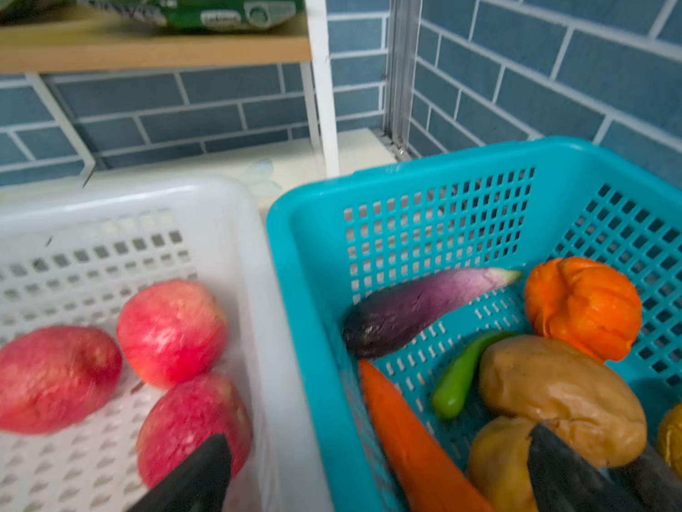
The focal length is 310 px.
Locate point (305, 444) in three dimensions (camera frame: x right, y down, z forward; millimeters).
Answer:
(-11, 58, 100)

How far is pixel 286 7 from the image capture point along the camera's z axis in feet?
0.632

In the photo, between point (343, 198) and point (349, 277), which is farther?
point (349, 277)

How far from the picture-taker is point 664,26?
0.188 m

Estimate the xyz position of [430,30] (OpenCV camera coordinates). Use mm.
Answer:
(122, -279, 408)

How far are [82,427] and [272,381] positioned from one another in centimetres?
17.4

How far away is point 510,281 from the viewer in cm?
25.9

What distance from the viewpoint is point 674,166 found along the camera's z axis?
0.192m

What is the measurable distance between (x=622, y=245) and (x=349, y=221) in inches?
8.23

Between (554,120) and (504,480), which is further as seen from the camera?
(554,120)

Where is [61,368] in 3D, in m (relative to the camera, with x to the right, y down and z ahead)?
(-0.150, 0.058, 0.181)

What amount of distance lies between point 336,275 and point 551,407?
15.1cm

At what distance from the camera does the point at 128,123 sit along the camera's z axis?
1.414 ft

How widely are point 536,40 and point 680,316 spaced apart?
246mm

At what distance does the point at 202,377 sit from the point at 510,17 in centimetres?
38.7

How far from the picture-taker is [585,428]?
0.146m

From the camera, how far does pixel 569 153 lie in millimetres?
238

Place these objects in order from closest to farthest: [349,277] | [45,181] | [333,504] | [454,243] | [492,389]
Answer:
[333,504] < [492,389] < [349,277] < [454,243] < [45,181]

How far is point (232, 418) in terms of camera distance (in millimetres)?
158

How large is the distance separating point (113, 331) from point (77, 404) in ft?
0.179

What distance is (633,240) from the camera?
8.09 inches

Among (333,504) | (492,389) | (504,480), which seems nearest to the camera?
(333,504)
